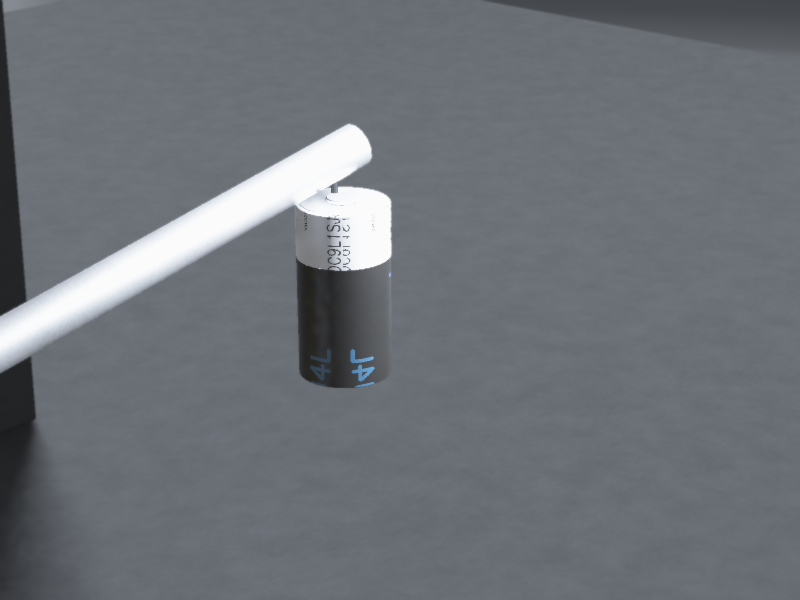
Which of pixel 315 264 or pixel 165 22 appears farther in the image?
pixel 165 22

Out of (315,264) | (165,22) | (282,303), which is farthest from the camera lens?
(165,22)

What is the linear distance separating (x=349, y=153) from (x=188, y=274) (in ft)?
10.971

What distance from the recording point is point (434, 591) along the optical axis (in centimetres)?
265.8

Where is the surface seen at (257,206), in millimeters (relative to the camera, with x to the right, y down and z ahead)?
(-37, -24, 512)

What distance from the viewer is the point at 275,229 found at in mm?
4102

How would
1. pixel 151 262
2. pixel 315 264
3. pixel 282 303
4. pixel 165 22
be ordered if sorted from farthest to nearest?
pixel 165 22, pixel 282 303, pixel 315 264, pixel 151 262

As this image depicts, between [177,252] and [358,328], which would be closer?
[177,252]

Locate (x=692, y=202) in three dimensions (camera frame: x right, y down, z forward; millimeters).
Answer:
(634, -211, 4251)

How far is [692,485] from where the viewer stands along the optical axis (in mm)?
2956

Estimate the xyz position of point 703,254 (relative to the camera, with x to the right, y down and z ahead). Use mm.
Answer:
(609, -91, 3934)

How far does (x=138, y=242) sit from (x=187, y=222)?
0.046 ft

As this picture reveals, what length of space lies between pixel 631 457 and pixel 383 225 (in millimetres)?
2561

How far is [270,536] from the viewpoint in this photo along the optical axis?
9.226 ft

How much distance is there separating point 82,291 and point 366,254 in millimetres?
82

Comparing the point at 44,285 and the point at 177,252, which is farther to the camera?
the point at 44,285

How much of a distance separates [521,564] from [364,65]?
289.5 cm

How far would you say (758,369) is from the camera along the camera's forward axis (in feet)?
11.073

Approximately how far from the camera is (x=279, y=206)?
0.516m

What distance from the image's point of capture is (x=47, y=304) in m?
0.480

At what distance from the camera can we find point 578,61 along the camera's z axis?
544.9 centimetres

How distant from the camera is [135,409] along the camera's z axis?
3.237 m

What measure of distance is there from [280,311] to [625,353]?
65.7cm
